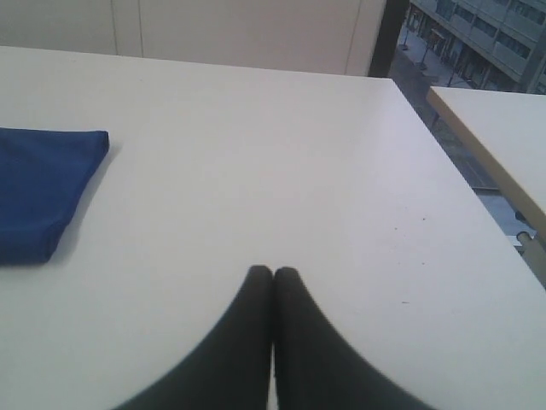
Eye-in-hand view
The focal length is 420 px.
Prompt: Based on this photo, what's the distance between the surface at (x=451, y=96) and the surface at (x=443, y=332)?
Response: 53.9cm

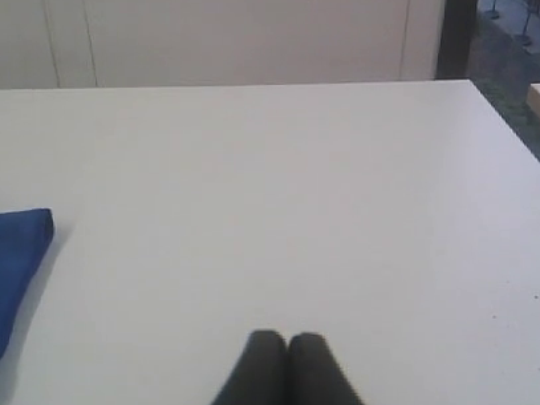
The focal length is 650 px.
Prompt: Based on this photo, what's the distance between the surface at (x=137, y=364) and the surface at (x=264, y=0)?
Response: 83.3cm

